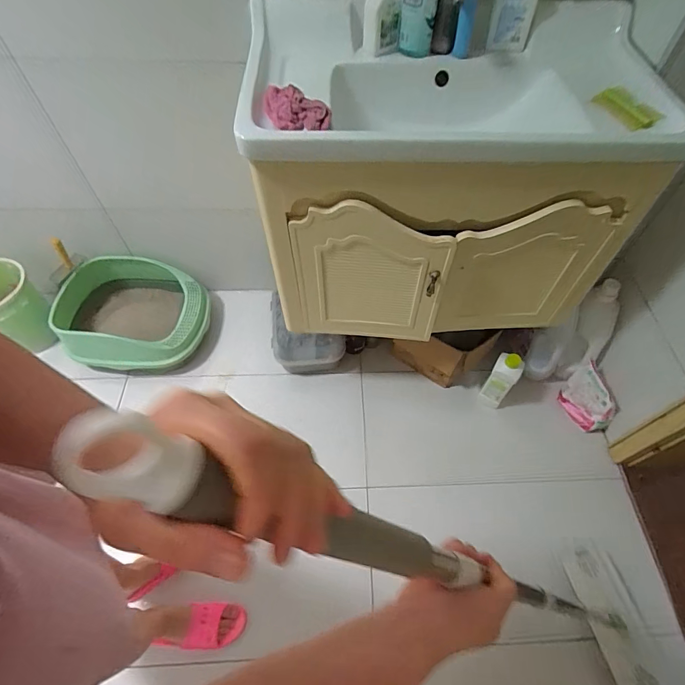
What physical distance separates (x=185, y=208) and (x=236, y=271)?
0.28m

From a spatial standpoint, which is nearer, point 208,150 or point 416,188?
point 416,188

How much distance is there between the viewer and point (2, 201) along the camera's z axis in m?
1.33

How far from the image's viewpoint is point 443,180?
0.72 metres

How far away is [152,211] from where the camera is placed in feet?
4.47

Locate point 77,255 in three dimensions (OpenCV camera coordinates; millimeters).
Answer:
(-901, -293, 1431)

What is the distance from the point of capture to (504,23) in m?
0.88

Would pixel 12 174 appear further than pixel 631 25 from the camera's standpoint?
Yes

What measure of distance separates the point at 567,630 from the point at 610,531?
293mm

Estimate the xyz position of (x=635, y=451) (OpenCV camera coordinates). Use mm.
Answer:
(855, 317, 1092)

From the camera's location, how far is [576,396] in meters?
1.23

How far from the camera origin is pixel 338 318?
3.394 ft

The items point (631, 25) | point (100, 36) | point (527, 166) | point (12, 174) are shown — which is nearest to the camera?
point (527, 166)

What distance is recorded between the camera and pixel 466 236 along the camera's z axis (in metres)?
0.81

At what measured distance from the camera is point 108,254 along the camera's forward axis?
1433 millimetres

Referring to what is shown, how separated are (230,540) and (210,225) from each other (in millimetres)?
1376

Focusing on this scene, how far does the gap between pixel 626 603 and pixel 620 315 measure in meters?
0.79

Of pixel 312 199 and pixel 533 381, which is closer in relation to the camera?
pixel 312 199

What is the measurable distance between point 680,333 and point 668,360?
0.09 m

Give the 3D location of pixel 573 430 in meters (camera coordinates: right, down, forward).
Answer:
(0.755, 0.288, 1.238)

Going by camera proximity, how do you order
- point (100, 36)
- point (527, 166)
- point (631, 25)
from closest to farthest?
point (527, 166)
point (631, 25)
point (100, 36)

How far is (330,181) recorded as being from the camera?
72.1cm

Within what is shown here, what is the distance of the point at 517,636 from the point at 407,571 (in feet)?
3.30
